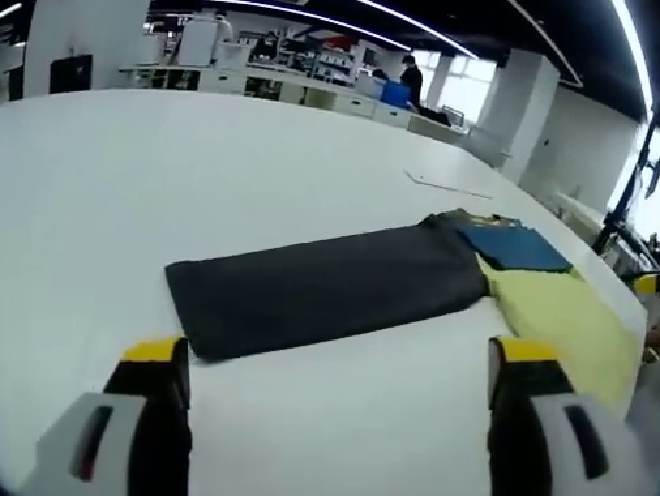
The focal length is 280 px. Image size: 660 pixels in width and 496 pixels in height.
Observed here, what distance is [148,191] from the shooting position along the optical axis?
0.265 metres

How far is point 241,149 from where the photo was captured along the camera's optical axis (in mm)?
431

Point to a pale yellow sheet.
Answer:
[571, 324]

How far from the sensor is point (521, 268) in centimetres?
34.1

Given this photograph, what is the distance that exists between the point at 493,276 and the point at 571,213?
2468 millimetres

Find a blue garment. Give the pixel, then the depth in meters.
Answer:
[515,248], 0.385 meters

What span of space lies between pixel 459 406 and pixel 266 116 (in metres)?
0.734

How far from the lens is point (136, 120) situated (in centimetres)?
44.0

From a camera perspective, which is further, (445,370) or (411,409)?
(445,370)

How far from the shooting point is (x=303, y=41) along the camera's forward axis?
4751mm

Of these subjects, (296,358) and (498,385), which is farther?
(296,358)

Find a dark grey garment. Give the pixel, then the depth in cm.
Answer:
(324, 287), 22.8 cm

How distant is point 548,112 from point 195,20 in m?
5.718

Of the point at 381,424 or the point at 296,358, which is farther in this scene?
the point at 296,358

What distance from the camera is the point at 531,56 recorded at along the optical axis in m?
2.724

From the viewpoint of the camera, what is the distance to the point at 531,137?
3424 millimetres

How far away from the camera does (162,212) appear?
24.6 cm

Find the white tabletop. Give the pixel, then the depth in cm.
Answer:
(167, 180), 29.3 cm

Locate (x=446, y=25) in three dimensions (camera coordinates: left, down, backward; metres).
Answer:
(-2.262, -4.237, -3.639)

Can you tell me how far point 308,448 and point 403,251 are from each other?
23.1 centimetres

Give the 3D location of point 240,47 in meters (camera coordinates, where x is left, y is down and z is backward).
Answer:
(0.725, -1.559, -1.663)
